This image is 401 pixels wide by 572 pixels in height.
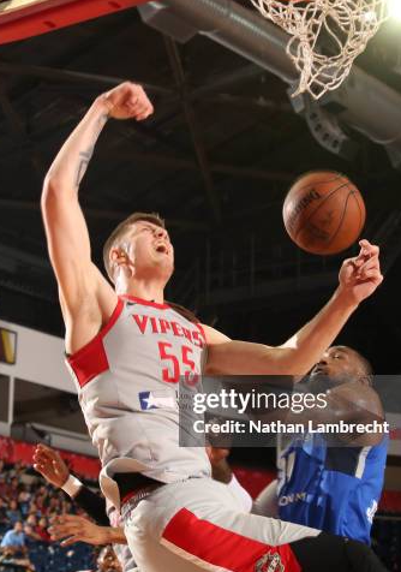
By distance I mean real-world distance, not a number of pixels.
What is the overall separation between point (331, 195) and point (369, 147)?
14.5m

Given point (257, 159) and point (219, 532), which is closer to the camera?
point (219, 532)

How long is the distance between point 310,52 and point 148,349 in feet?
16.2

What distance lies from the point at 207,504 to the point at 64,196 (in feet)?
3.64

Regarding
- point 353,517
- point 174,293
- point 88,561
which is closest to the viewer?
point 353,517

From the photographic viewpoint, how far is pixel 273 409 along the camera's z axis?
26.0ft

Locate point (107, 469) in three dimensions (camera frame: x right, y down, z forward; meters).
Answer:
(-0.30, 0.58, 3.10)

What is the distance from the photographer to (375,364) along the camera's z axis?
2204cm

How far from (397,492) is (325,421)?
18.4 metres

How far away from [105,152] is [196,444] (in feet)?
50.2

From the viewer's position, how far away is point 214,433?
193 inches

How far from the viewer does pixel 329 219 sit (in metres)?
4.36

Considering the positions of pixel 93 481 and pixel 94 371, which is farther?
pixel 93 481

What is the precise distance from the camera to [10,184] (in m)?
19.0

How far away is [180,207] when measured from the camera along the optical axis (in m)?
21.0

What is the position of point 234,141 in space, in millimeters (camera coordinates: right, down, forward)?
(683, -2885, 19341)

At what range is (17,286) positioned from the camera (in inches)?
864

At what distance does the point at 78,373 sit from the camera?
323 centimetres

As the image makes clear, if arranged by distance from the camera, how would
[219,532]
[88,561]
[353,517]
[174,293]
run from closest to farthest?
[219,532] → [353,517] → [88,561] → [174,293]

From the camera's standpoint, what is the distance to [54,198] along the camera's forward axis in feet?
10.6

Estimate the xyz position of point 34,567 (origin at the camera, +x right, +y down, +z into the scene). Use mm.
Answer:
(-2362, 4000, 13828)

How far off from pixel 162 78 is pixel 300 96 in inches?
163

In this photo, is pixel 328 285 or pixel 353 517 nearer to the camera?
pixel 353 517
